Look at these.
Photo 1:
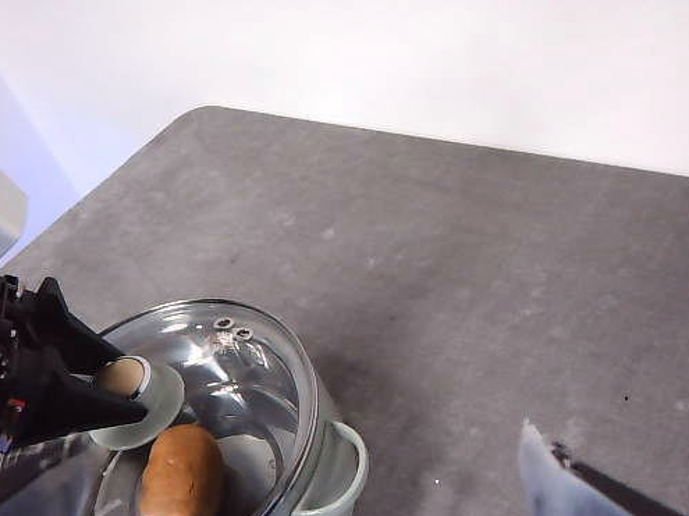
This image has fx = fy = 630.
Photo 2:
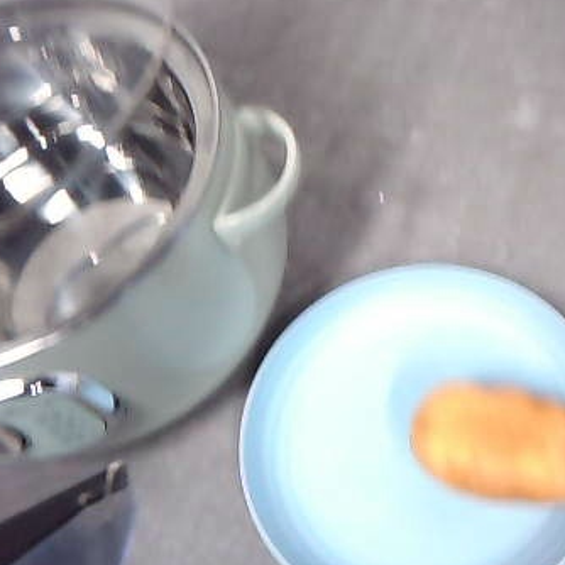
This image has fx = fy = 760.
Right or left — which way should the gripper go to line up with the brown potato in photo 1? left
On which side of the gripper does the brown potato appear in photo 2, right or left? right
